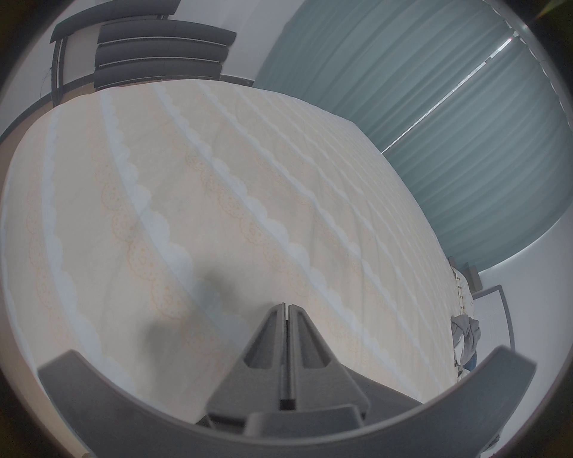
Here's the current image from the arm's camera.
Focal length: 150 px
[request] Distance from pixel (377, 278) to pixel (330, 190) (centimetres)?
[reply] 14.5 cm
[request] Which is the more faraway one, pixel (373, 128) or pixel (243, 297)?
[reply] Pixel (373, 128)
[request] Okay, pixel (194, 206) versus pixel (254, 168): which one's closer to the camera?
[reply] Pixel (194, 206)
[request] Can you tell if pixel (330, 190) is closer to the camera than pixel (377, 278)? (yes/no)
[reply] No
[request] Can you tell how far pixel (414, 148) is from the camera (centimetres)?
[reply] 96.6 cm
